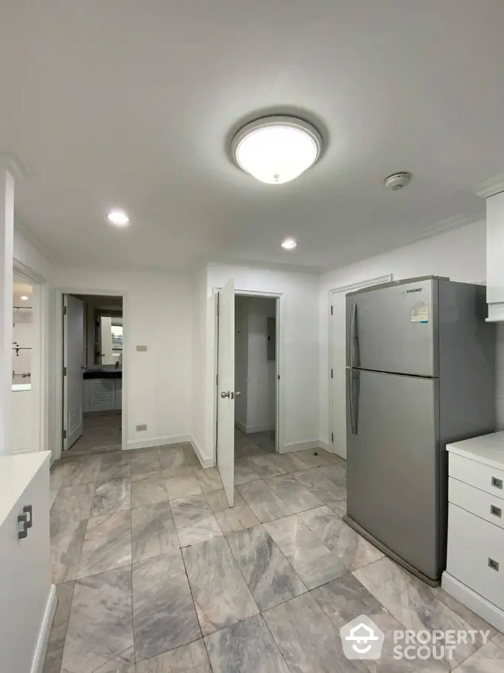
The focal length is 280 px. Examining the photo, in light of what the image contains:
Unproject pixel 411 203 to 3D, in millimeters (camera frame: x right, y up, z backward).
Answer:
(1110, 925, -1928)

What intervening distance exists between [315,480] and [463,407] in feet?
5.54

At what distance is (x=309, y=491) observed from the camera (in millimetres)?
2686

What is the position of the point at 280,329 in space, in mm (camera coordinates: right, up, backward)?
(366, 92, -3588)

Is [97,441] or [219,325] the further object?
[97,441]

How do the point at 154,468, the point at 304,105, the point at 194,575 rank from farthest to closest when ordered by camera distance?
the point at 154,468, the point at 194,575, the point at 304,105

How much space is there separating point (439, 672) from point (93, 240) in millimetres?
3633

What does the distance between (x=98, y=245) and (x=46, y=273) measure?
0.84m

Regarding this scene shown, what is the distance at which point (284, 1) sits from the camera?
0.77 meters

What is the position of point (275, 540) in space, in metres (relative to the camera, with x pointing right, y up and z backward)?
(0.17, -1.49, -2.02)

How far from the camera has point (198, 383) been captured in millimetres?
3541

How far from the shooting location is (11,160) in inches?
56.4

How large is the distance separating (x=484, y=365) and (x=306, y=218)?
1621 millimetres

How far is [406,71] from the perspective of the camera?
959mm

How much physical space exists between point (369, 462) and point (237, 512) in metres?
1.17

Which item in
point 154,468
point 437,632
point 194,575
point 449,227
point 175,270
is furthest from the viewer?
point 175,270

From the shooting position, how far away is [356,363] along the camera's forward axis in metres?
2.13

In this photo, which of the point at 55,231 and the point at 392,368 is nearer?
the point at 392,368

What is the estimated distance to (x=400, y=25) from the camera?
82 centimetres

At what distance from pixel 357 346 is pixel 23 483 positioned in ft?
6.83

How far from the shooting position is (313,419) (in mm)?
3812

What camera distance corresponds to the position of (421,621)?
4.73ft

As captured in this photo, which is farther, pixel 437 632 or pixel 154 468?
pixel 154 468
